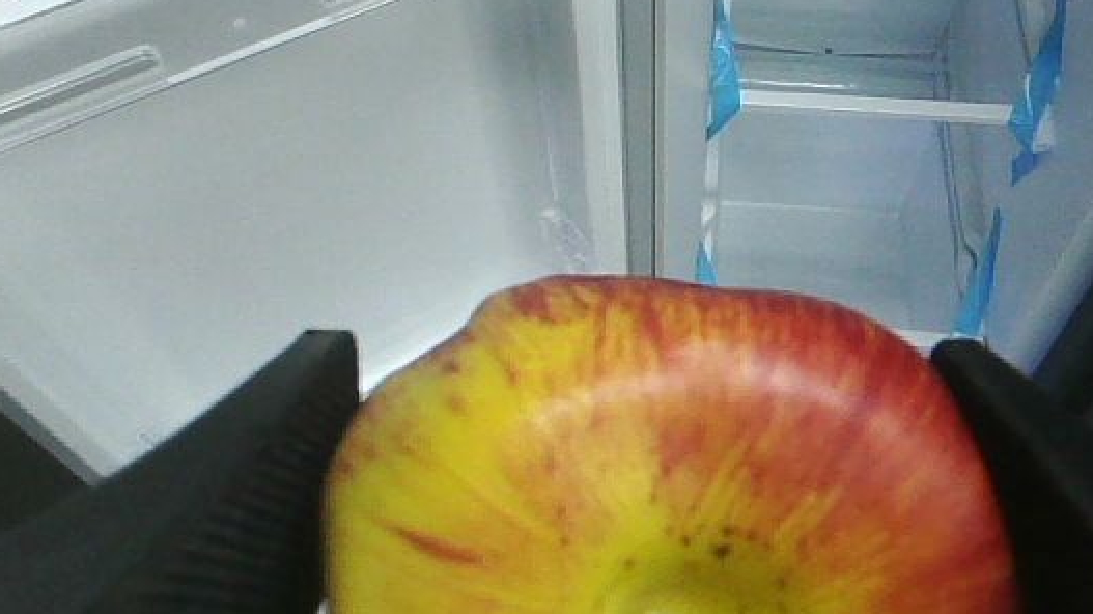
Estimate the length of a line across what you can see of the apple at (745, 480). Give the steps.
Physical span: about 6.4 cm
Endpoints: (328, 480), (988, 480)
Apparent span = 988 - 328 = 660 px
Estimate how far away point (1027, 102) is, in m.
0.778
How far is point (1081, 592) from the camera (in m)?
0.085
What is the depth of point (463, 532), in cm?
8.8
